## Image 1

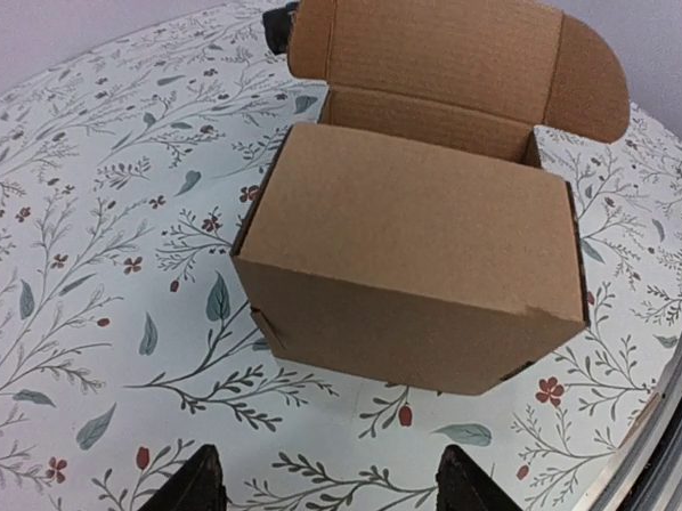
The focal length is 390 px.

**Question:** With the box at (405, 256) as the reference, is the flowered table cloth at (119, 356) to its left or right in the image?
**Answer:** Left.

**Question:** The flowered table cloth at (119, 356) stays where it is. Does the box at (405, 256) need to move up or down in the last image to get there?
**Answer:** Down.

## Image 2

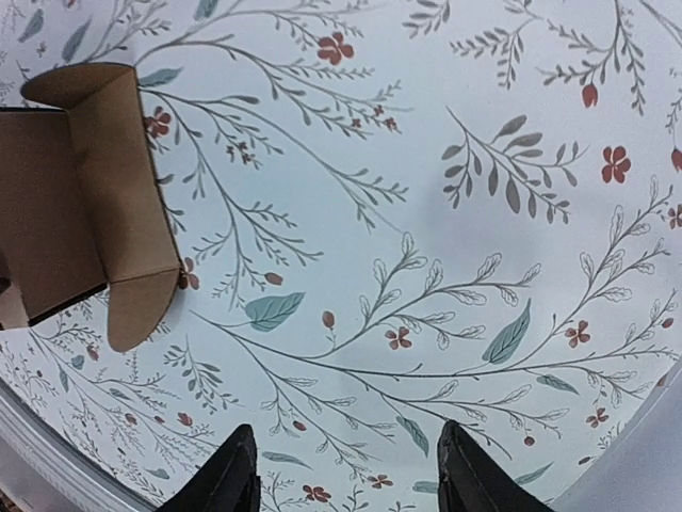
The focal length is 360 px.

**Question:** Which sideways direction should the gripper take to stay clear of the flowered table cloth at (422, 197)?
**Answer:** Left.

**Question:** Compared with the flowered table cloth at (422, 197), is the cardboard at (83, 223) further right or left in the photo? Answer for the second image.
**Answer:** Left.

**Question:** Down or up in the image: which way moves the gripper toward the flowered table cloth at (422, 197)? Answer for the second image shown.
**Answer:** Up.

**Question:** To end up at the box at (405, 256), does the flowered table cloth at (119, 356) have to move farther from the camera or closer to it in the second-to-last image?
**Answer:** Closer.

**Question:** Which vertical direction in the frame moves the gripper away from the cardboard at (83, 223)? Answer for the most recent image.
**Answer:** Down.

